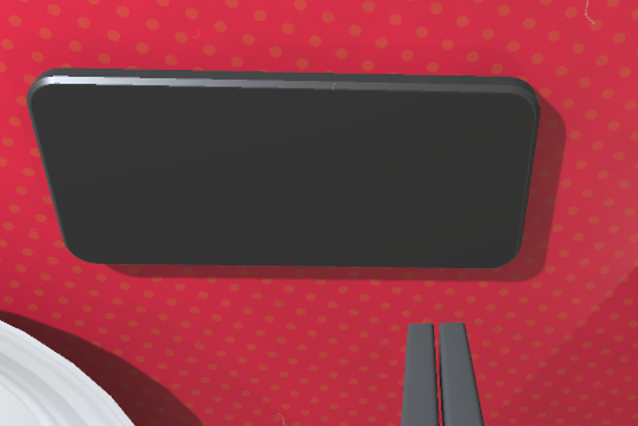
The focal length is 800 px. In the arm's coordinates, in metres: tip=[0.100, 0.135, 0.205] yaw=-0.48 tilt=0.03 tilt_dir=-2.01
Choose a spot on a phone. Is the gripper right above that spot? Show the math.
Phone: pixel (286, 166)
Going straight down, the gripper lands at: (419, 58)
Offset right in the image ≈ -0.042 m
Offset up in the image ≈ -0.032 m
Image right, in the arm's axes = (cos(yaw), sin(yaw)) = (cos(-0.48), sin(-0.48)) = (0.887, -0.462)
Image up, in the arm's axes = (-sin(yaw), cos(yaw)) = (0.462, 0.887)
Move = offset right × image right + offset up × image up = -0.042 × (0.887, -0.462) + (-0.032) × (0.462, 0.887) = (-0.052, -0.009) m
Target = tip + move = (0.100, 0.135) + (-0.052, -0.009) = (0.048, 0.126) m
Distance to move = √((-0.052)² + (-0.009)²) = 0.053 m
Lined up (within 0.02 m)? 0.053 ≥ 0.02, so no
